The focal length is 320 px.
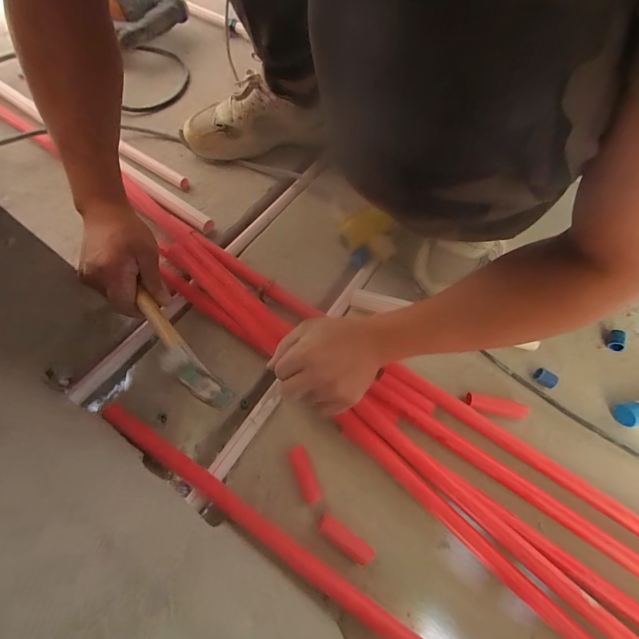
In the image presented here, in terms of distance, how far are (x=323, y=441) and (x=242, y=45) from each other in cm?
87.0

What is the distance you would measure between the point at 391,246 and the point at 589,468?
0.366m

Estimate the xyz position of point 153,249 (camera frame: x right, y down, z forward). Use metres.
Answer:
(-0.191, -0.081, 0.368)

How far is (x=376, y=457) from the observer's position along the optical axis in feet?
1.178

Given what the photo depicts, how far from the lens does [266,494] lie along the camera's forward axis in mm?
357

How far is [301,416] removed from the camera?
398 mm

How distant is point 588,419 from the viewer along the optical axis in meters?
0.406

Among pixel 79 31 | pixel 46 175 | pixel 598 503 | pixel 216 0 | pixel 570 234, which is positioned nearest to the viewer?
pixel 570 234

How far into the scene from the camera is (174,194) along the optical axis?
534mm

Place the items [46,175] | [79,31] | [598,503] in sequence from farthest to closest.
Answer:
[46,175]
[598,503]
[79,31]

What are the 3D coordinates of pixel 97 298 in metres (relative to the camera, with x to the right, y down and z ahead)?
(-0.299, -0.028, 0.431)

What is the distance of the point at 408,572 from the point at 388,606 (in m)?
0.036

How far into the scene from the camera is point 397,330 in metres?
0.348

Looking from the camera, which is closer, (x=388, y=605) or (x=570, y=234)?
(x=570, y=234)

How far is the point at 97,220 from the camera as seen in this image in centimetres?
35.2

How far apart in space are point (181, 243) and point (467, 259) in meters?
0.396

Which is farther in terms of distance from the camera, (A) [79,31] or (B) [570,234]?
(A) [79,31]

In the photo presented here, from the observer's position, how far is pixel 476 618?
12.83 inches

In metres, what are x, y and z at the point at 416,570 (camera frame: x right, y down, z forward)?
(0.101, 0.263, 0.336)

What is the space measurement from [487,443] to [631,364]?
0.849 feet

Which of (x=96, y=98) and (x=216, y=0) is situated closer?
(x=96, y=98)

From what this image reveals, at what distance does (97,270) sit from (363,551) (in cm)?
39.7

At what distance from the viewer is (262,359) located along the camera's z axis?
427mm
